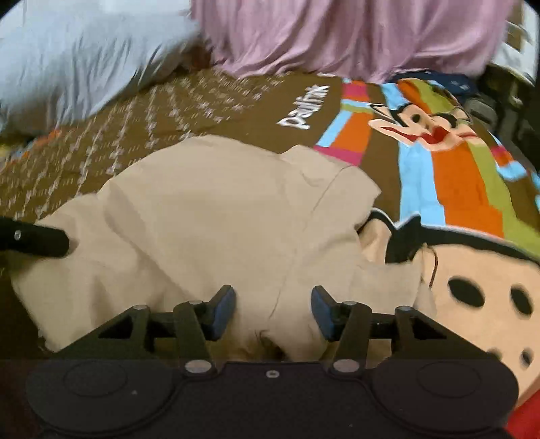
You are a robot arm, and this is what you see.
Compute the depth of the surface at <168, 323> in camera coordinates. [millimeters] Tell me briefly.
Maybe 76mm.
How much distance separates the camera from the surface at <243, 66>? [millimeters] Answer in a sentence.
That's 857mm.
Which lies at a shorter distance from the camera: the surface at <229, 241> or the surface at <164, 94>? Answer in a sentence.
That would be the surface at <229, 241>.
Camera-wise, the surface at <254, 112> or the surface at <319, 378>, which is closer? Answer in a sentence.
The surface at <319, 378> is nearer the lens.
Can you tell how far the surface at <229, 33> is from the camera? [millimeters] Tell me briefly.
Maybe 964mm.
